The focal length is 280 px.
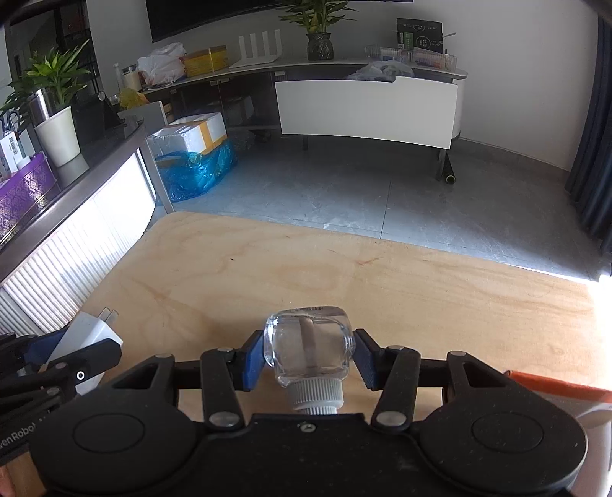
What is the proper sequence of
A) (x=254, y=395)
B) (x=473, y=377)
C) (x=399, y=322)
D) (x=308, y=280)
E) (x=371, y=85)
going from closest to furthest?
(x=473, y=377) < (x=254, y=395) < (x=399, y=322) < (x=308, y=280) < (x=371, y=85)

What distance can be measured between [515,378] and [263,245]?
198mm

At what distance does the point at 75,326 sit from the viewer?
130 millimetres

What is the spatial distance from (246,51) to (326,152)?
0.661 meters

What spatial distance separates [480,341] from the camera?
0.495 ft

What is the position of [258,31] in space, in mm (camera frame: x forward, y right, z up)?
(977, -230, 1107)

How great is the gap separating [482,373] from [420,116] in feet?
2.919

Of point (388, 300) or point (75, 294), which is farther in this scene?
point (75, 294)

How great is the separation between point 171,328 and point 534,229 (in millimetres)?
1082

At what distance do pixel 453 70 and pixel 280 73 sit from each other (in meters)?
0.623

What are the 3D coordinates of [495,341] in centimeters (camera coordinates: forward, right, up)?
(14.9, 11.9, -4.6)

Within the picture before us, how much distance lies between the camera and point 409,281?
19.0 centimetres

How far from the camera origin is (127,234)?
468 mm

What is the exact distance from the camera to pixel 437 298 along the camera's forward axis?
0.583 ft

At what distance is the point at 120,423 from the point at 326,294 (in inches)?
6.06

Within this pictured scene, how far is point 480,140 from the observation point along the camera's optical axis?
1.067 meters

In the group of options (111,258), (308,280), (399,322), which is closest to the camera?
(399,322)

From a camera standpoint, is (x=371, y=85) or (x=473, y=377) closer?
(x=473, y=377)

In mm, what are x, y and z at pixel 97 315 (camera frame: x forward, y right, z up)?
(193, -179, -40)

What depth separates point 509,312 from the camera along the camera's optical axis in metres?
0.161

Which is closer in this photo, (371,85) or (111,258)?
(111,258)

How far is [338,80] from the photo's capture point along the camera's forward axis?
74.0 centimetres

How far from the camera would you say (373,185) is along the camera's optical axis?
0.993m
